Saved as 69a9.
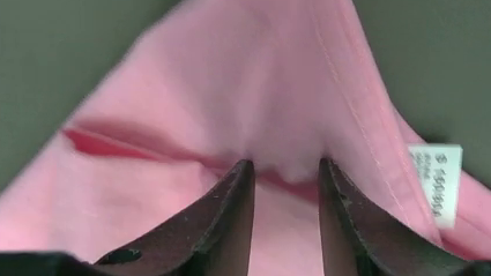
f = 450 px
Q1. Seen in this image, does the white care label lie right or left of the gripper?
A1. right

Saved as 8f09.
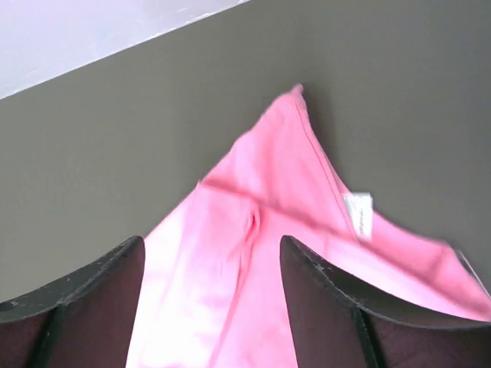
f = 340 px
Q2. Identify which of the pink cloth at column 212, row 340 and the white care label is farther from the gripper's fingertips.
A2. pink cloth

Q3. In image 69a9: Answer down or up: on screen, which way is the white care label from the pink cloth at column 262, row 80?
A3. down

